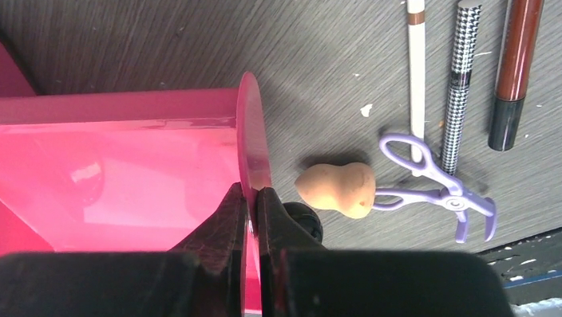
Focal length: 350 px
### From where the camera stands, is pixel (x=134, y=54) or pixel (x=496, y=200) closer? Reply in plain English.
Comparing pixel (x=134, y=54) and pixel (x=496, y=200), the smaller distance from the camera belongs to pixel (x=134, y=54).

### Find the depth of pixel (x=292, y=271). Reply in plain English.
Measured from the camera, pixel (x=292, y=271) is 33 mm away.

### What depth does the camera see pixel (x=282, y=132) at? Reply in plain English.
In this image, the depth of pixel (x=282, y=132) is roughly 240 mm.

### Not the pixel distance, the real one: how far is pixel (x=282, y=132) from pixel (x=63, y=44)? Reply in plain English.
Between pixel (x=282, y=132) and pixel (x=63, y=44), the distance is 151 mm.

